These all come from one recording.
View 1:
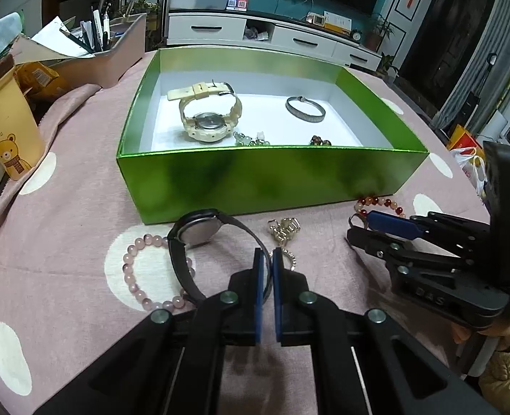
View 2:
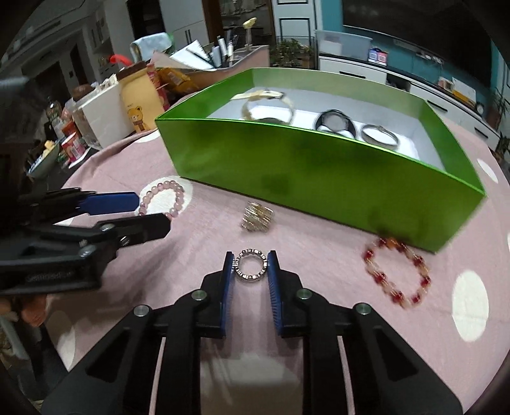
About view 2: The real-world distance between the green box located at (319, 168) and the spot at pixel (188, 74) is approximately forty-one centimetres.
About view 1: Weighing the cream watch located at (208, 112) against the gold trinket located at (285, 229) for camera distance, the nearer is the gold trinket.
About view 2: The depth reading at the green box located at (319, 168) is twelve centimetres.
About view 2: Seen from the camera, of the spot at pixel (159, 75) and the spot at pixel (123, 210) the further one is the spot at pixel (159, 75).
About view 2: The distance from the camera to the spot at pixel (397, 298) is ten centimetres.
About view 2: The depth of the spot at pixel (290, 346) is ten centimetres.
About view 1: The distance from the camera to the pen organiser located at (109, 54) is twenty-two centimetres.
